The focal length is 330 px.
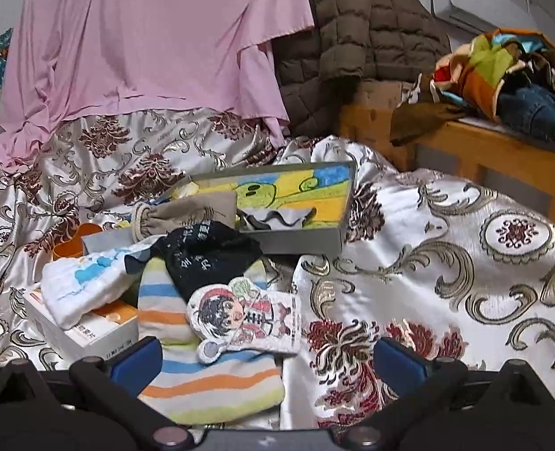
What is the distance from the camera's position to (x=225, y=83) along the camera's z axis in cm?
110.7

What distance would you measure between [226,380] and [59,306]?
16.3 cm

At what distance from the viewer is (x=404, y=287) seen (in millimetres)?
342

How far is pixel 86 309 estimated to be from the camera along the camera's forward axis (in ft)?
0.824

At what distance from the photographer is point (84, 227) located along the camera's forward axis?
18.10 inches

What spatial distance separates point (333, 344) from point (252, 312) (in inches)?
3.14

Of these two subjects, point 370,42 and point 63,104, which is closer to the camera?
point 370,42

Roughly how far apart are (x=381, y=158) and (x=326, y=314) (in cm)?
41.6

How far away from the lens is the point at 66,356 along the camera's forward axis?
25.0 cm

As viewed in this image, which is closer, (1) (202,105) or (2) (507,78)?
(2) (507,78)

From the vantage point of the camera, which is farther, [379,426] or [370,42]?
[370,42]

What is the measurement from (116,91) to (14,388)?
1.155 metres

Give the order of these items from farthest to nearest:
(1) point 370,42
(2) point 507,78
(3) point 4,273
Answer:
(1) point 370,42 → (2) point 507,78 → (3) point 4,273

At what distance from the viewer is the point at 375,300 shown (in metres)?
0.325

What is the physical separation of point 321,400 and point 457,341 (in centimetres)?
13.5

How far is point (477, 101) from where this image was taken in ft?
1.428

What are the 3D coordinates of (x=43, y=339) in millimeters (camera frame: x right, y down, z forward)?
(-246, 113, 268)

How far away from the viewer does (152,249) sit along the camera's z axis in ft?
0.894

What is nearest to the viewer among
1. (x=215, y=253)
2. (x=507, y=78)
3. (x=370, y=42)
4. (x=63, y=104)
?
(x=215, y=253)

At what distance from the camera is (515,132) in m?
0.373

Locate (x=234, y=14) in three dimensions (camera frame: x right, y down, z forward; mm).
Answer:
(-155, -806, 1065)

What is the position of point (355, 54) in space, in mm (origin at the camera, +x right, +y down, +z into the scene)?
(192, -425, 724)

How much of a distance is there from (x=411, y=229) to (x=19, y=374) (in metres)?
0.389
